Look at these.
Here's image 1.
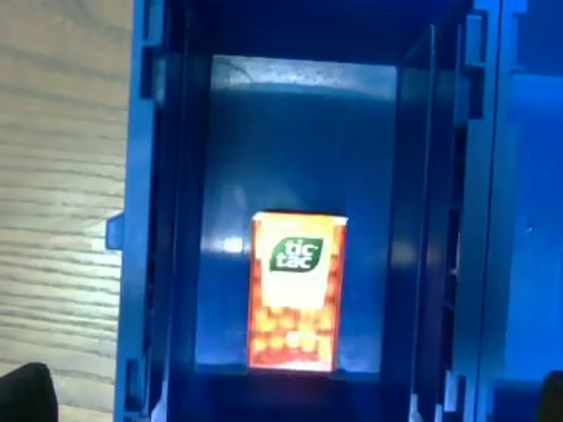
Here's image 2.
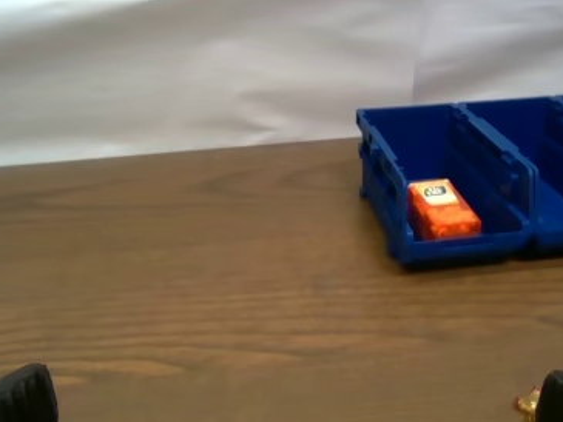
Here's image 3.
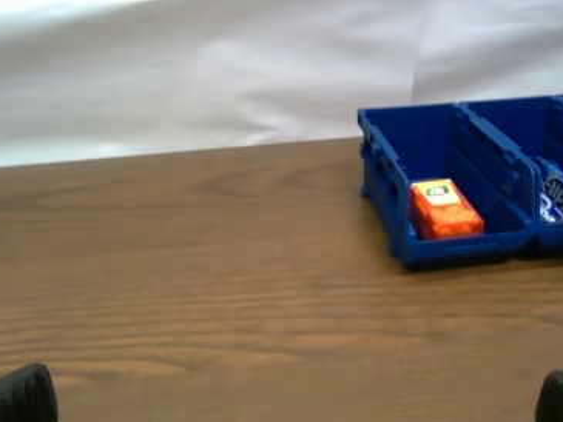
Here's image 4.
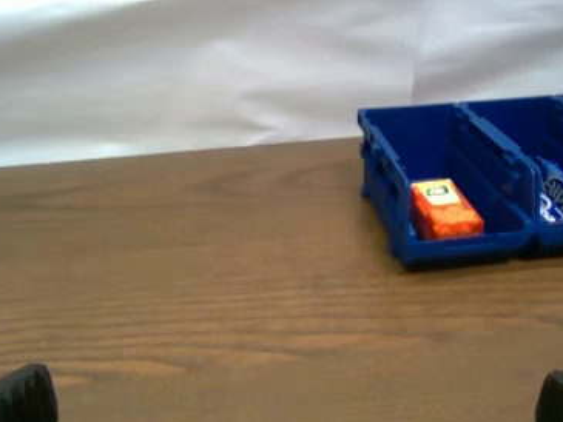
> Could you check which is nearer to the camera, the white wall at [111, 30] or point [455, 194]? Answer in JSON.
{"value": "point [455, 194]"}
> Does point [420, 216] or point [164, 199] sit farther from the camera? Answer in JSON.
{"value": "point [164, 199]"}
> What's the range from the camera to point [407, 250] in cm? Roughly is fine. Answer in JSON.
{"value_cm": 37}
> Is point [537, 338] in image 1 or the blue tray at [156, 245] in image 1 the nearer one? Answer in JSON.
{"value": "blue tray at [156, 245] in image 1"}
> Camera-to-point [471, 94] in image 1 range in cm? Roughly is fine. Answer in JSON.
{"value_cm": 14}
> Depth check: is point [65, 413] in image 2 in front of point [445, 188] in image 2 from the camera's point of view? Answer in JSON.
{"value": true}
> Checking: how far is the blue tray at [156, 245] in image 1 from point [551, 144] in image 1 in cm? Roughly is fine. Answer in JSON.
{"value_cm": 17}
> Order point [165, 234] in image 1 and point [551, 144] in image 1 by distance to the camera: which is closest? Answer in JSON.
{"value": "point [165, 234] in image 1"}
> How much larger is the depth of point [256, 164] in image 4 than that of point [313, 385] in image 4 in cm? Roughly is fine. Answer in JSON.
{"value_cm": 27}
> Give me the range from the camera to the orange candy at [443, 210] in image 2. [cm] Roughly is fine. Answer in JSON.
{"value_cm": 39}
